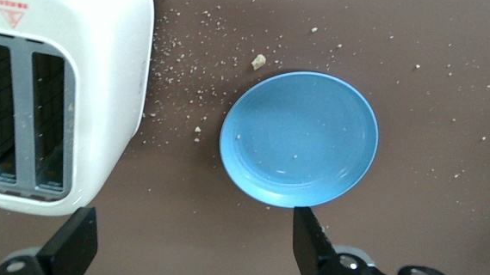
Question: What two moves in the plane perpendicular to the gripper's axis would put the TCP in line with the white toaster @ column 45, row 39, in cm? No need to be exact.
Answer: It's 11 cm left and 9 cm up in the gripper's frame.

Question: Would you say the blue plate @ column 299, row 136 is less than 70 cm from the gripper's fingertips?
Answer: yes

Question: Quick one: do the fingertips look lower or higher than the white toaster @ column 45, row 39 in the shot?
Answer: The fingertips are lower in the shot.

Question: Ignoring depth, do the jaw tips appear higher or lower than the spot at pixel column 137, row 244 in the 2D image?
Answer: In the 2D image, the jaw tips appear higher than the spot at pixel column 137, row 244.

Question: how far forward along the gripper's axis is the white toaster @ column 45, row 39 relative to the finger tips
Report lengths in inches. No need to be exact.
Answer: Looks like 3 in.

